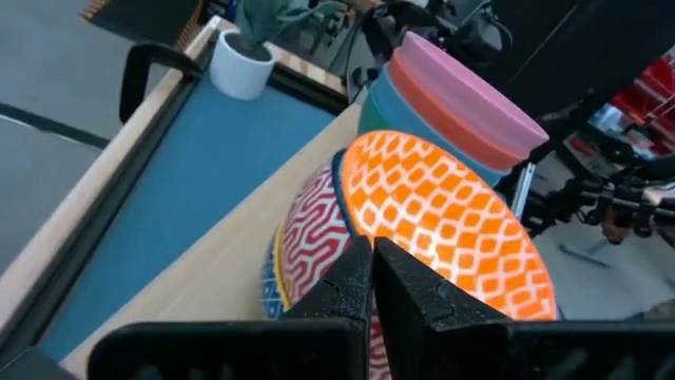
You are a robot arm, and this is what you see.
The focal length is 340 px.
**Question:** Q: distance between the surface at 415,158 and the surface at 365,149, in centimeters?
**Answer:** 3.4 centimeters

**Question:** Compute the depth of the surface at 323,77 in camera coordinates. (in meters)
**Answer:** 0.780 meters

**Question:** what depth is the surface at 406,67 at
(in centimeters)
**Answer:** 27.5 centimeters

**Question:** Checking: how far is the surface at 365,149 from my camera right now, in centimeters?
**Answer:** 15.8 centimeters

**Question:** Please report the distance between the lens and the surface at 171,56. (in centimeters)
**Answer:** 53.0 centimeters

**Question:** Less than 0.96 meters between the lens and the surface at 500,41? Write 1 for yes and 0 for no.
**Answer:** 1

